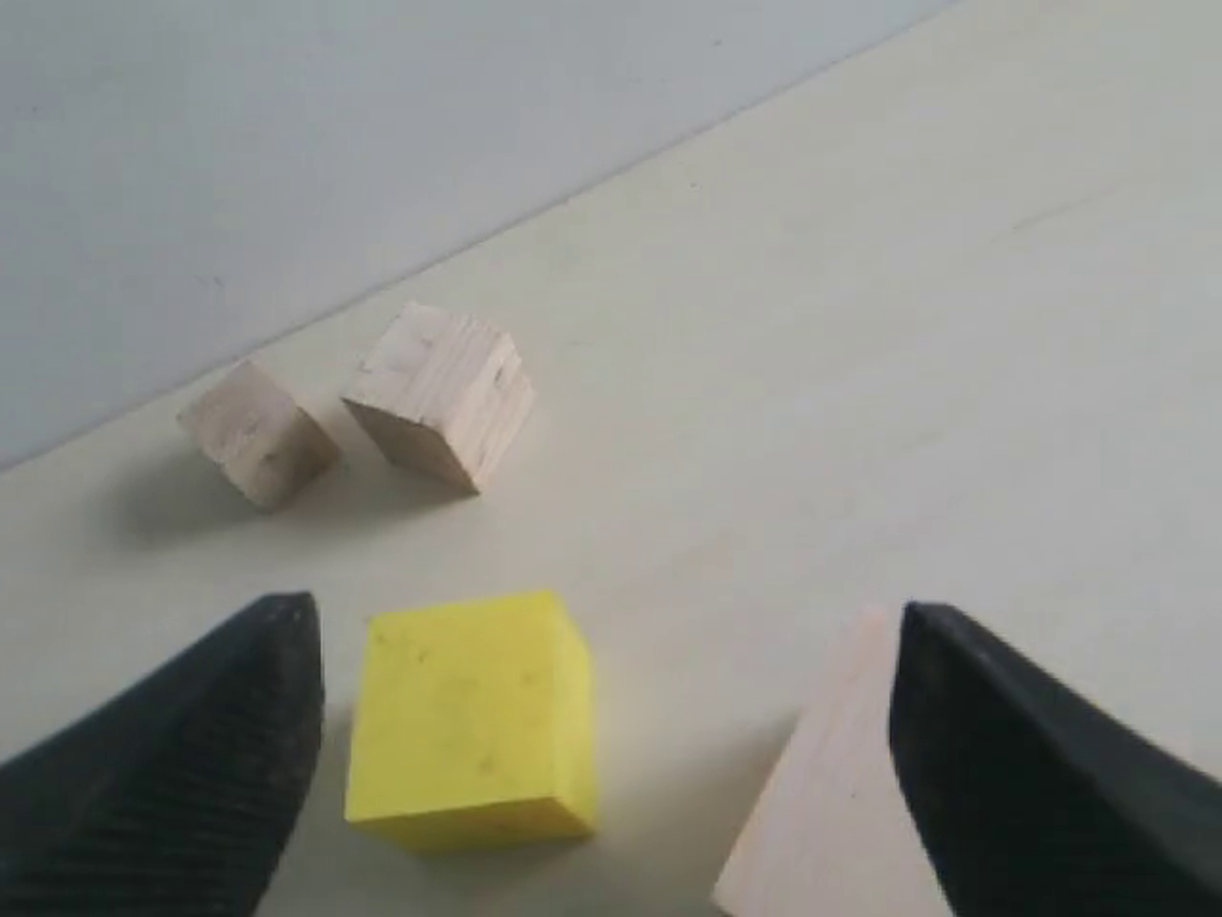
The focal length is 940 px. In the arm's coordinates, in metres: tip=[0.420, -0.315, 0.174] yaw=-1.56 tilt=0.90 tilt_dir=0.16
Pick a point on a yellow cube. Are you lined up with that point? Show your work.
Yellow cube: at (472, 734)
Where the gripper would land if it went straight down: (732, 849)
Offset right in the image ≈ -0.068 m
Offset up in the image ≈ 0.025 m
Image right, in the arm's axes = (cos(yaw), sin(yaw)) = (cos(-1.56), sin(-1.56)) = (0.011, -1.000)
Image up, in the arm's axes = (-sin(yaw), cos(yaw)) = (1.000, 0.011)
Move = offset right × image right + offset up × image up = -0.068 × (0.011, -1.000) + 0.025 × (1.000, 0.011) = (0.024, 0.068) m
Target = tip + move = (0.420, -0.315) + (0.024, 0.068) = (0.444, -0.247) m
Length of the move = √(0.024² + 0.068²) = 0.072 m
Lined up (within 0.02 m)? 0.072 ≥ 0.02, so no
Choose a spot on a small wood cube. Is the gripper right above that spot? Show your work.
Small wood cube: at (440, 392)
Where the gripper would land if it went straight down: (732, 849)
Offset right in the image ≈ -0.097 m
Offset up in the image ≈ 0.155 m
Image right, in the arm's axes = (cos(yaw), sin(yaw)) = (cos(-1.56), sin(-1.56)) = (0.011, -1.000)
Image up, in the arm's axes = (-sin(yaw), cos(yaw)) = (1.000, 0.011)
Move = offset right × image right + offset up × image up = -0.097 × (0.011, -1.000) + 0.155 × (1.000, 0.011) = (0.154, 0.099) m
Target = tip + move = (0.420, -0.315) + (0.154, 0.099) = (0.574, -0.216) m
Length of the move = √(0.154² + 0.099²) = 0.183 m
Lined up (within 0.02 m)? 0.183 ≥ 0.02, so no
